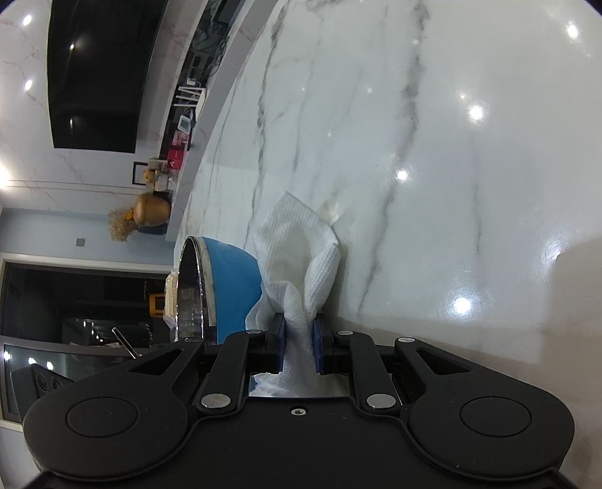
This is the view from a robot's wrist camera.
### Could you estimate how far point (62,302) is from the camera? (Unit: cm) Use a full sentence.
Judging by eye, point (62,302) is 215.0 cm from the camera.

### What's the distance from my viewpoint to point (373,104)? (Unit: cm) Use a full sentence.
Relative to the camera, point (373,104) sits at a depth of 16.4 cm.

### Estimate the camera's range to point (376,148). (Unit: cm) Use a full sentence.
Point (376,148) appears at a camera distance of 16.3 cm.

